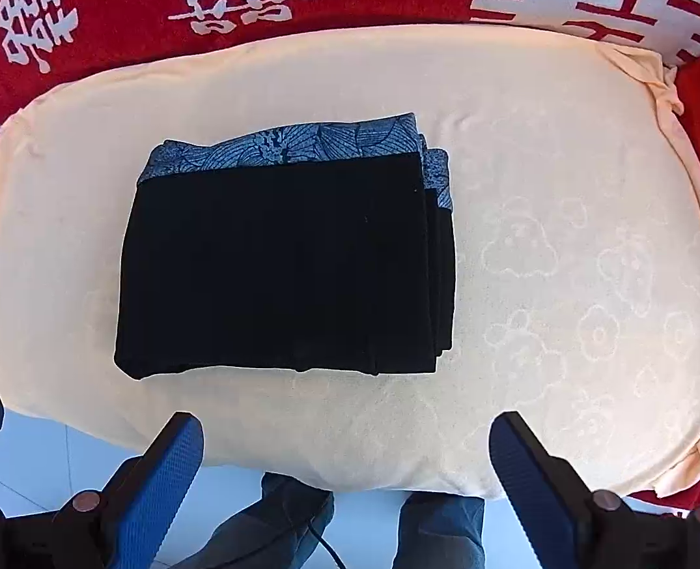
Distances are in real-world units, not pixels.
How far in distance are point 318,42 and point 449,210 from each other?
0.962 feet

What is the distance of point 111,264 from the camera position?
1.389 ft

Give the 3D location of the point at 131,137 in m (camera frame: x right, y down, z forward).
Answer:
(-0.289, -0.200, 0.456)

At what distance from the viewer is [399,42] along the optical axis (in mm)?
412

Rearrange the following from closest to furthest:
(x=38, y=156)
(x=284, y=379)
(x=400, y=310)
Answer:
(x=400, y=310)
(x=284, y=379)
(x=38, y=156)

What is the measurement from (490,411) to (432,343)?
0.12m

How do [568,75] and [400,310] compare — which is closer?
[400,310]

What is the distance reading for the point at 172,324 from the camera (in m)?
0.31

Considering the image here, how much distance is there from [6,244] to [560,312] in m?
0.75

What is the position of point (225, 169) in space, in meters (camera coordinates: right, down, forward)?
(-0.103, -0.097, 0.316)

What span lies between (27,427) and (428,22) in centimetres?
156.1

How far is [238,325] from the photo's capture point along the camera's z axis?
11.57 inches

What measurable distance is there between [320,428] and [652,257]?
1.228 ft

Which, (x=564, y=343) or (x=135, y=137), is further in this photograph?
(x=135, y=137)

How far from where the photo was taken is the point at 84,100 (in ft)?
1.58

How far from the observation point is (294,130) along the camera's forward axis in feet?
1.02

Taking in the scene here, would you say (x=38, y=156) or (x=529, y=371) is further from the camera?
(x=38, y=156)

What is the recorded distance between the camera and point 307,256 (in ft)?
0.95

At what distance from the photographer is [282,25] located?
16.57 inches

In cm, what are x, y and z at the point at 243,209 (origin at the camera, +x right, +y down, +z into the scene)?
(-8.4, -6.0, 30.7)

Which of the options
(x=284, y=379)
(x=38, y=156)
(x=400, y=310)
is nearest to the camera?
(x=400, y=310)

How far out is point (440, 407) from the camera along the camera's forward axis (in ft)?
1.10

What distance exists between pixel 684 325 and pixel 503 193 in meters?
0.24
